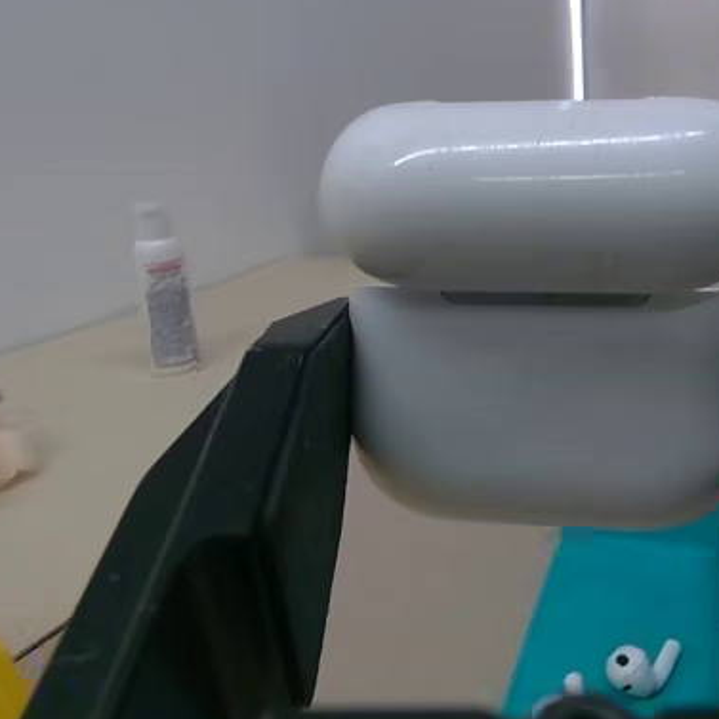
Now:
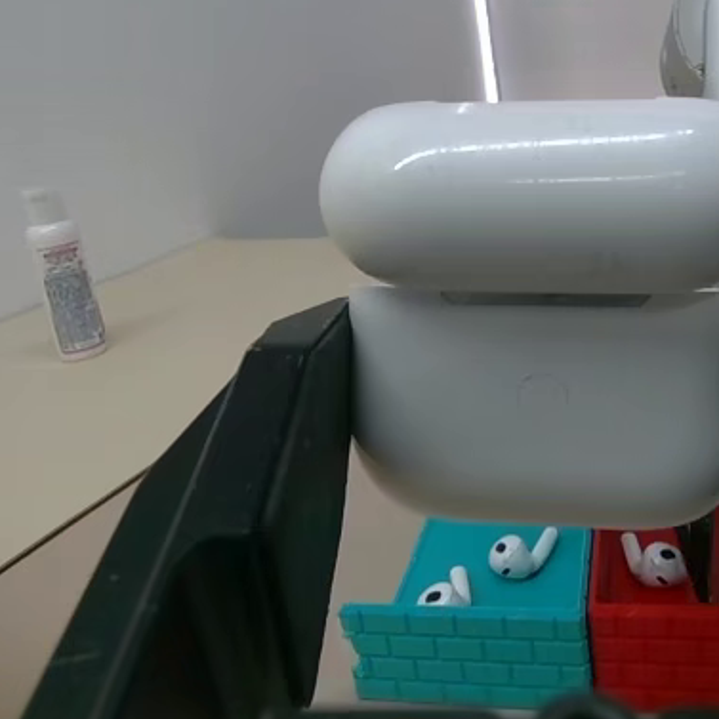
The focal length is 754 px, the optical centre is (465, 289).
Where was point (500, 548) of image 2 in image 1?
[615, 656]
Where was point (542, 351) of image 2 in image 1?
moved
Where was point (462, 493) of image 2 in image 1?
on the gripper
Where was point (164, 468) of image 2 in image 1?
on the gripper
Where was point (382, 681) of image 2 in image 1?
out of view
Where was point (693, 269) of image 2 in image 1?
on the gripper
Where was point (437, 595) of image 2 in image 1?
hidden
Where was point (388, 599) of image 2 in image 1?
[492, 696]
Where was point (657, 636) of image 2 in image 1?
out of view
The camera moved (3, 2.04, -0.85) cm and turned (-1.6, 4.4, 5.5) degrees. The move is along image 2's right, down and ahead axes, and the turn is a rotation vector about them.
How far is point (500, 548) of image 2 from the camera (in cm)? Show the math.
Match in image 1: (615, 656)
Lens distortion: small
Without the rotation = (615, 656) rotated by (1.6, -4.4, -5.5) degrees = (587, 613)
Shift in x = 587 − 500 = 87 px
Pixels from centre = 587 − 465 = 122 px
Depth = (focal length × move right − pixels from centre × move ahead) ÷ shift = (754 × 3 − 122 × (-0.85)) ÷ 87 = (2262 − (-103.7)) ÷ 87 = 2365.7 ÷ 87 = 27.2 cm
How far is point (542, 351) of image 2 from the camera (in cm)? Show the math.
Match in image 1: it moved, so can't triangulate
Depth ≈ 8.8 cm
